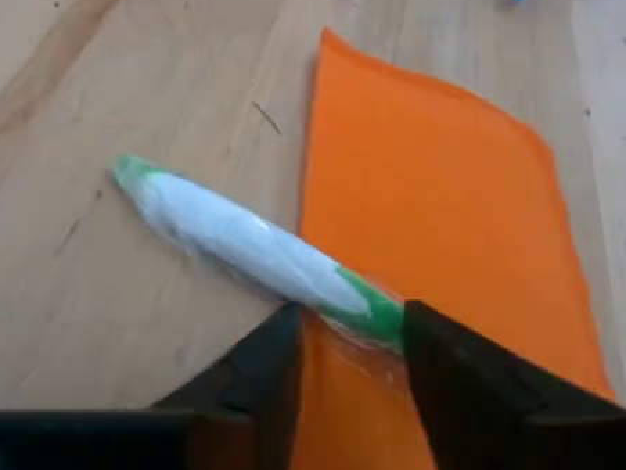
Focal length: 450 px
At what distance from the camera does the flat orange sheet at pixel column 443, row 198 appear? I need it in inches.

5.6 inches.

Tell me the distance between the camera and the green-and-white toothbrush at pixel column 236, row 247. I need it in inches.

4.1 inches.

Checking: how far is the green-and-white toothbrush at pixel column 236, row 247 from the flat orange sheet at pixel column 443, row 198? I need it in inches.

2.8 inches.

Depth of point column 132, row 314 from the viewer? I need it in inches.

3.8 inches.

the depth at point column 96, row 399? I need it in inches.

3.4 inches.

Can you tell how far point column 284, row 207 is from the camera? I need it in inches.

4.8 inches.

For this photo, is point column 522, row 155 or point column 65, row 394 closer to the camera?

Point column 65, row 394.

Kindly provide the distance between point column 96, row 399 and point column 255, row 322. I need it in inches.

1.5 inches.

